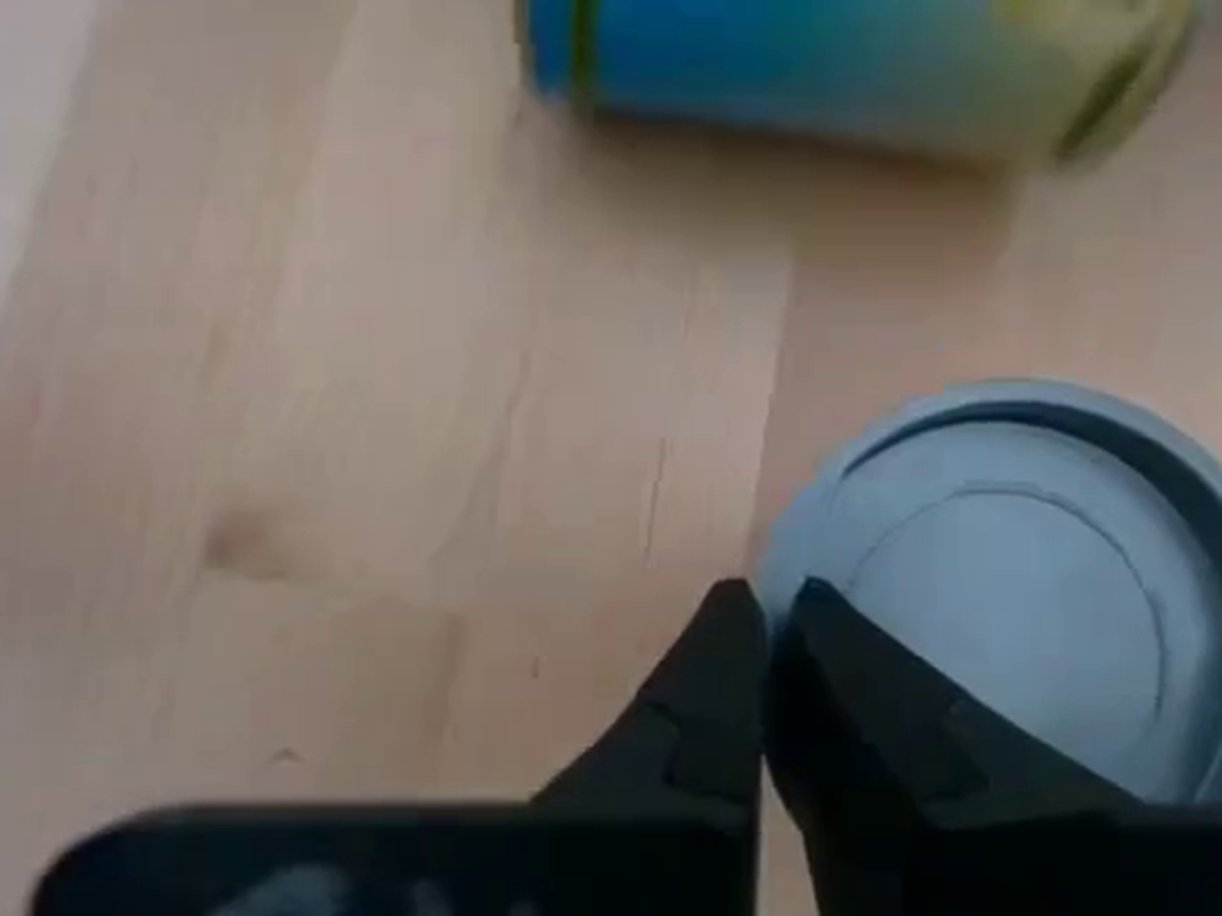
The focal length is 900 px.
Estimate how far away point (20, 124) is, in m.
0.165
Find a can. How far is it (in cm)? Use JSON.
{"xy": [974, 80], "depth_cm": 13.5}
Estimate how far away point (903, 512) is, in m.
0.113
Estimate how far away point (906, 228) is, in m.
0.177
